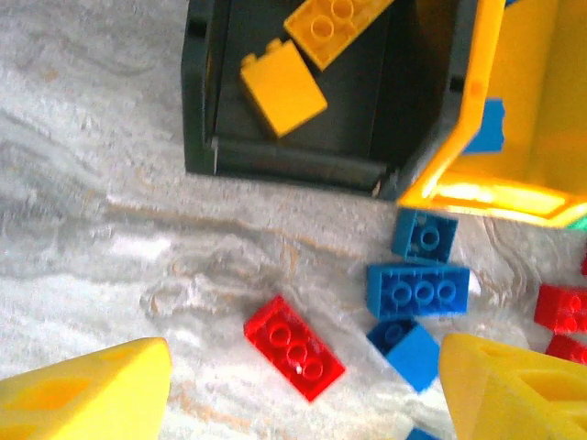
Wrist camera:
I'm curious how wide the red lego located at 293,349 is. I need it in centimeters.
3.1 centimeters.
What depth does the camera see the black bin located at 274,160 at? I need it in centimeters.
18.5 centimeters.
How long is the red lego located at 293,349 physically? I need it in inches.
2.6 inches.
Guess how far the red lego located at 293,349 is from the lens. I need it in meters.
0.224 meters.
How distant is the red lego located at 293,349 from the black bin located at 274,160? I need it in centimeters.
11.8 centimeters.
